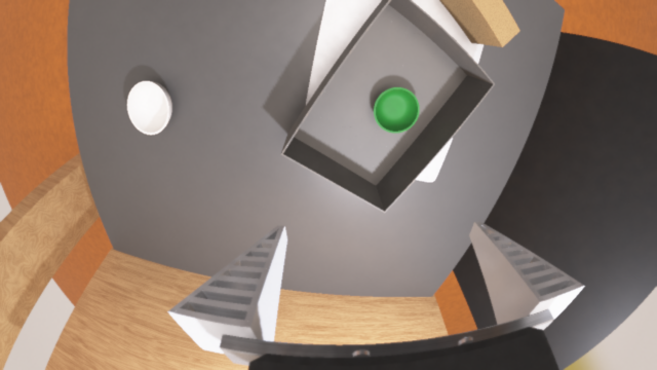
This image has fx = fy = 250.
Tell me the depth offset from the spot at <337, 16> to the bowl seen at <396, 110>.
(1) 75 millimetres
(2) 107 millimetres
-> 1
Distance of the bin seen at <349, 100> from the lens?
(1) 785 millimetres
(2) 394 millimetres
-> 2
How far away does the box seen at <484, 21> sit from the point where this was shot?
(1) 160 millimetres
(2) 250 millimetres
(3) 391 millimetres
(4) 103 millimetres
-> 2
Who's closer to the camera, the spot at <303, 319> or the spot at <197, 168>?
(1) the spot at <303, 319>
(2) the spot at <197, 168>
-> 2
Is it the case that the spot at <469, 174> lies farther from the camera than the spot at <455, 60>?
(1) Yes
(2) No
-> 1
